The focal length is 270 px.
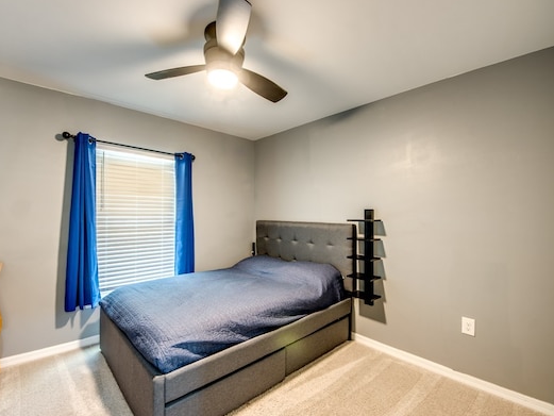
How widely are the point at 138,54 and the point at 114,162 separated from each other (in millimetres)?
1267

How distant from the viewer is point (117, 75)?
2.08m

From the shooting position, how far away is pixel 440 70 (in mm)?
2214

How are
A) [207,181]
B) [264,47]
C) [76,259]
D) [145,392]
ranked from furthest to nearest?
[207,181]
[76,259]
[264,47]
[145,392]

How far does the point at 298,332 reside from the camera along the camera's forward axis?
86.0 inches

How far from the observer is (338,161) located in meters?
3.04

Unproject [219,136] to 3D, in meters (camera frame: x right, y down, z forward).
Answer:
(-0.80, -0.97, 3.58)

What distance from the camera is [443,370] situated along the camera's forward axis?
7.52 feet

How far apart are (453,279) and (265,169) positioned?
8.26ft

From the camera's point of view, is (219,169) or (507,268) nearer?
(507,268)

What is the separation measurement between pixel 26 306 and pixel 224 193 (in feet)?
7.65

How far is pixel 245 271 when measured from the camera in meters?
3.11

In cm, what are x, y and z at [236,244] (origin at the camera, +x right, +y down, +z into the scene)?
(-60, 52, 375)

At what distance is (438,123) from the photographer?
93.7 inches

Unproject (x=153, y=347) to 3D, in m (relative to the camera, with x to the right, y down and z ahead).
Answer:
(-0.71, 0.79, 1.46)

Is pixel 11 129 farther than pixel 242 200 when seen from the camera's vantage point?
No

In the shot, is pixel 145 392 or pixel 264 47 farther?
pixel 264 47

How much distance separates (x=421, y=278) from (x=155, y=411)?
7.34 ft

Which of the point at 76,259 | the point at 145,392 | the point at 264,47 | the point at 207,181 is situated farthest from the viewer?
the point at 207,181

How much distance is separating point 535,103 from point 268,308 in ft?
7.75

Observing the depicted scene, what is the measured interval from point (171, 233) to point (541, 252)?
3.27m

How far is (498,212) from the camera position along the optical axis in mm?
2104

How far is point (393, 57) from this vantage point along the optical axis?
79.2 inches
